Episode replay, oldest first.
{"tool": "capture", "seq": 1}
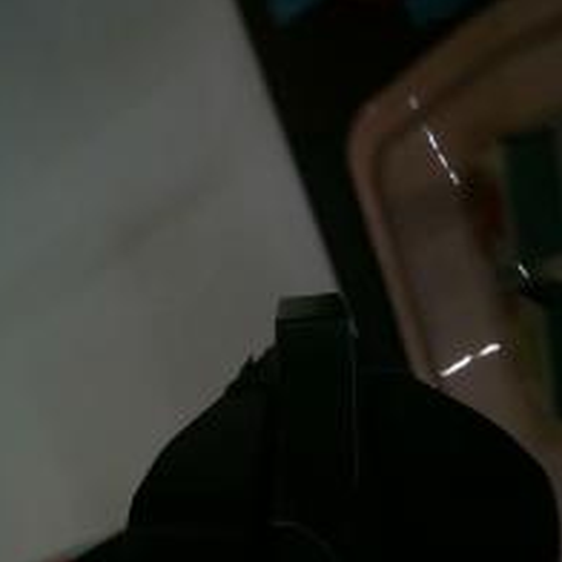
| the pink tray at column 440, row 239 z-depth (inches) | 8.1 |
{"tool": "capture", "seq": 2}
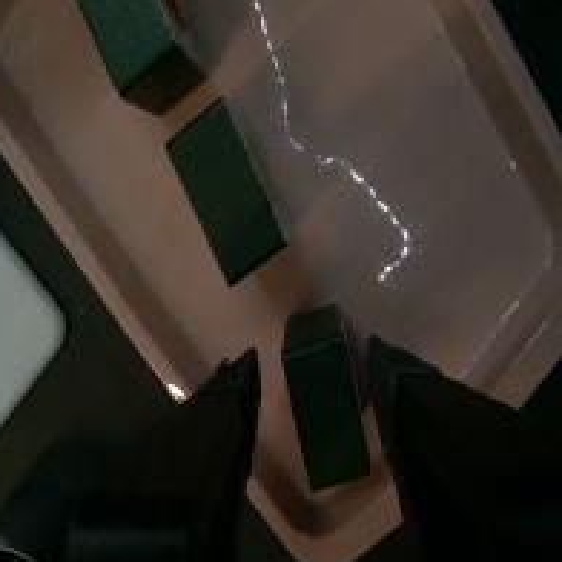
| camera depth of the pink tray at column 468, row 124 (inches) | 6.3 |
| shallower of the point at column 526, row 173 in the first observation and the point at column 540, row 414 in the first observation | point at column 526, row 173 in the first observation |
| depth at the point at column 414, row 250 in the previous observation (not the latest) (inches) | 8.2 |
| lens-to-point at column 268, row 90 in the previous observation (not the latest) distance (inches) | 8.4 |
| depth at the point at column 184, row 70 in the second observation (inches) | 5.5 |
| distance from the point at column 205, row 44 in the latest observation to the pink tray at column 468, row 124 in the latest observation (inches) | 3.7 |
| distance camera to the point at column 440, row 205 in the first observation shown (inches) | 8.1 |
